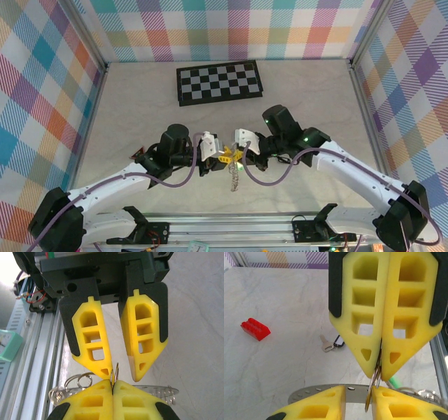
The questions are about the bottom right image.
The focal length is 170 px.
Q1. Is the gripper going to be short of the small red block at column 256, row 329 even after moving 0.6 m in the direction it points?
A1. Nope.

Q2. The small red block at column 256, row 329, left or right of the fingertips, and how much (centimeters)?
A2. Left 22.5 cm.

